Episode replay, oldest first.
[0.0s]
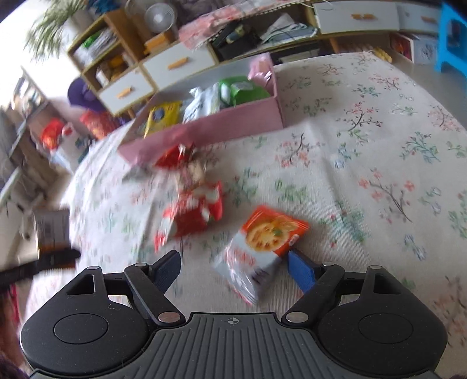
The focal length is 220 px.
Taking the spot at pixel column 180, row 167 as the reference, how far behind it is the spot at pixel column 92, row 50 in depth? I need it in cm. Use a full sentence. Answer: From the camera, the spot at pixel column 92, row 50 is more distant than the spot at pixel column 180, row 167 by 55.0 cm.
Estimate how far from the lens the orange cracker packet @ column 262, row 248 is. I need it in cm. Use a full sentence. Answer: Seen from the camera, the orange cracker packet @ column 262, row 248 lies at a depth of 15.6 cm.
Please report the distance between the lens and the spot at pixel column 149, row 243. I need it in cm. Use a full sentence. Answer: The distance between the lens and the spot at pixel column 149, row 243 is 21.7 cm.
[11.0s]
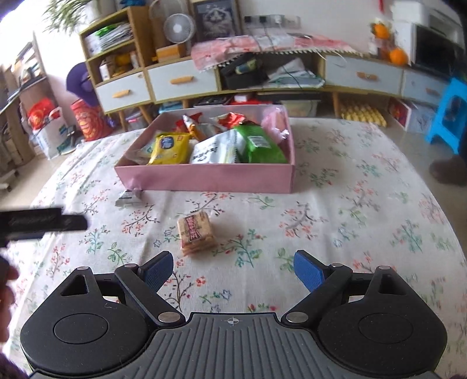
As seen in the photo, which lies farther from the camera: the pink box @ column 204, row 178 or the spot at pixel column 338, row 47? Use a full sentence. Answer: Between the pink box @ column 204, row 178 and the spot at pixel column 338, row 47, the object deeper in the scene is the spot at pixel column 338, row 47.
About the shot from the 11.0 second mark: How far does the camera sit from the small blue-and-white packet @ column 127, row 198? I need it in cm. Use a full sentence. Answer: Seen from the camera, the small blue-and-white packet @ column 127, row 198 lies at a depth of 27.7 cm.
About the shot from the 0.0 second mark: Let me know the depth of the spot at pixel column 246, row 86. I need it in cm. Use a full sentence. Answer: The spot at pixel column 246, row 86 sits 25.2 cm from the camera.
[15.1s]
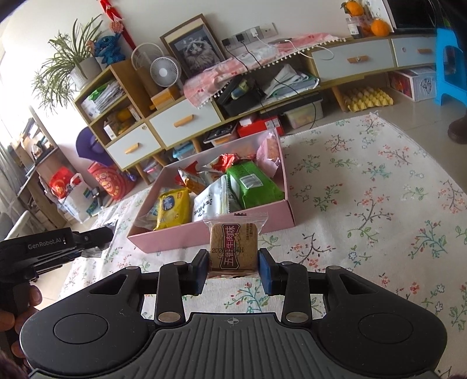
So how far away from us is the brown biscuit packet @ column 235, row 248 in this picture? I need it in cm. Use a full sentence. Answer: The photo places the brown biscuit packet @ column 235, row 248 at a depth of 12.9 cm.
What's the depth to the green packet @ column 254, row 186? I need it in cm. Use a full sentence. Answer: The photo places the green packet @ column 254, row 186 at a depth of 26.4 cm.
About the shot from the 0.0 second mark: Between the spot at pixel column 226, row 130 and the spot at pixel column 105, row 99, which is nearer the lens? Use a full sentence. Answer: Between the spot at pixel column 226, row 130 and the spot at pixel column 105, row 99, the nearer to the camera turns out to be the spot at pixel column 226, row 130.
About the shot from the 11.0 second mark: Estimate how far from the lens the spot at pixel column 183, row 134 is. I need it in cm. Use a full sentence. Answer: The distance between the lens and the spot at pixel column 183, row 134 is 32.4 cm.
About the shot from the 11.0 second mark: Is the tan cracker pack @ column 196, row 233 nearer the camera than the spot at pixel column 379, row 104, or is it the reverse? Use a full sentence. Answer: Between the tan cracker pack @ column 196, row 233 and the spot at pixel column 379, row 104, the one more in the foreground is the tan cracker pack @ column 196, row 233.
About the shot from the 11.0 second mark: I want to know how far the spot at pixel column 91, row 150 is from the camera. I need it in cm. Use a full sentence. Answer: The distance between the lens and the spot at pixel column 91, row 150 is 44.7 cm.
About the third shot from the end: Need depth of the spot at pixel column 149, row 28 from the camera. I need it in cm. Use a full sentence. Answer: The range from the camera to the spot at pixel column 149, row 28 is 85.5 cm.
